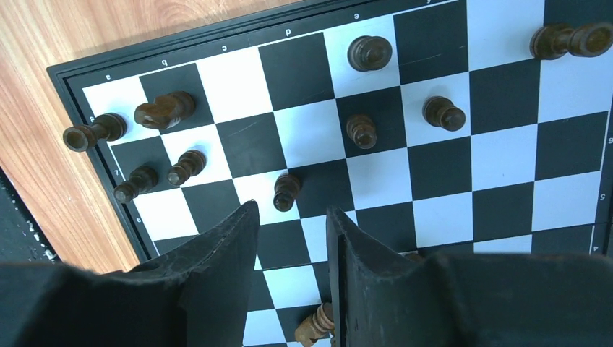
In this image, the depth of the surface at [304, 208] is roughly 20 centimeters.
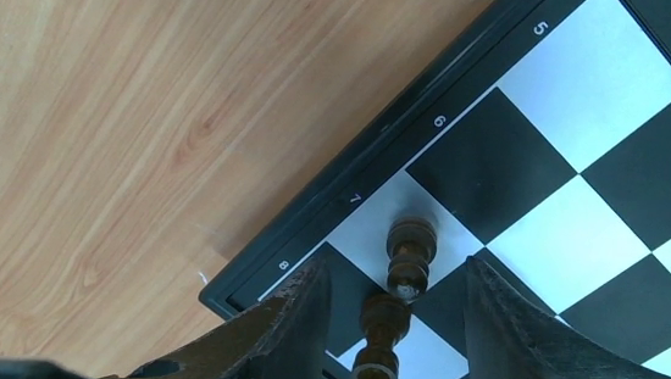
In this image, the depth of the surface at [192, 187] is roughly 19 centimeters.
